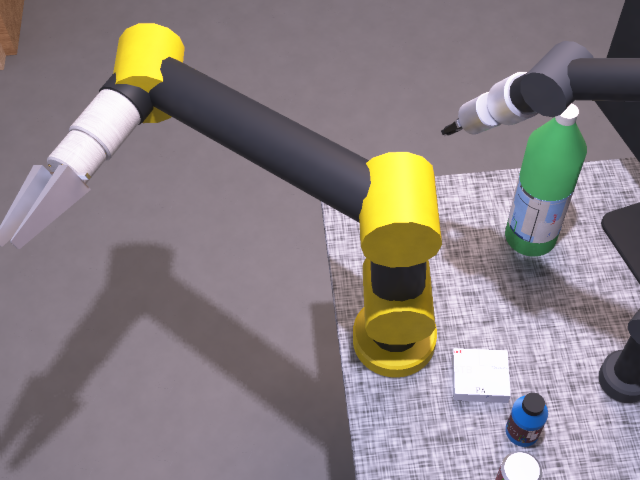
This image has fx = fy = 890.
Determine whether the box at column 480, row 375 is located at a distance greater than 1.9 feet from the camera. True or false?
true
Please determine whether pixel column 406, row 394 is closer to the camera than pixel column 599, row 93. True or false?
false
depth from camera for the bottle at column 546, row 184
4.4 feet
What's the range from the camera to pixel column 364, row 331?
4.5 feet
